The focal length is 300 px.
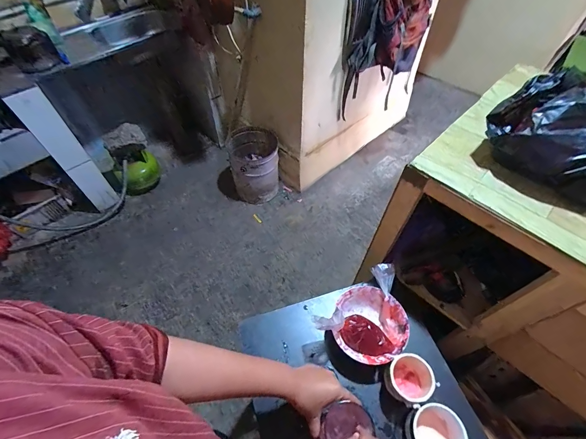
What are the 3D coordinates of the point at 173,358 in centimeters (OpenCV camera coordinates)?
(-15.9, 18.5, 39.4)

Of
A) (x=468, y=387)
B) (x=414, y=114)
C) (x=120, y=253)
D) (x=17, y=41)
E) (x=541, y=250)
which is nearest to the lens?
(x=541, y=250)

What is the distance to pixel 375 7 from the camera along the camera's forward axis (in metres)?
1.328

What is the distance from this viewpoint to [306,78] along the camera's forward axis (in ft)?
4.505

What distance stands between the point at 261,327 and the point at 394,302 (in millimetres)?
299

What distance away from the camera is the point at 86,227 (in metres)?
1.807

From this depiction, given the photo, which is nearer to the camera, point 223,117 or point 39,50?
point 39,50

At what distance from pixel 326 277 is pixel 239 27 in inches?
50.39

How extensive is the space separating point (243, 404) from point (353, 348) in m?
0.859

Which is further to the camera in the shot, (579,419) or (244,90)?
(244,90)

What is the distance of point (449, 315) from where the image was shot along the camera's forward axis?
2.364 ft

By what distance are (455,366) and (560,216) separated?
0.544 m

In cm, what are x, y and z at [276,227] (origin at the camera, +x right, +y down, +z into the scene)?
(-10.0, 4.6, 178.7)

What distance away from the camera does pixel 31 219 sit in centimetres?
179.0

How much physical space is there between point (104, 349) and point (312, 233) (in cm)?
150.1

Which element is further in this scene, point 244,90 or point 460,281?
point 244,90

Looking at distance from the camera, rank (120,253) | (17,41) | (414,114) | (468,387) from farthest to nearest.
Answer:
(414,114)
(120,253)
(17,41)
(468,387)

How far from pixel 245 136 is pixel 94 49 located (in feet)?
2.728

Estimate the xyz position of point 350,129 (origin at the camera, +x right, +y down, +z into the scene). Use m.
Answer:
(0.379, -0.593, 1.954)

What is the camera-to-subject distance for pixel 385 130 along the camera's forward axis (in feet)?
7.705

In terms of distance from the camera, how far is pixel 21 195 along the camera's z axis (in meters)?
1.684

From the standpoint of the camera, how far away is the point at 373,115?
2075 millimetres

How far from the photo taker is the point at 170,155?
7.669 ft
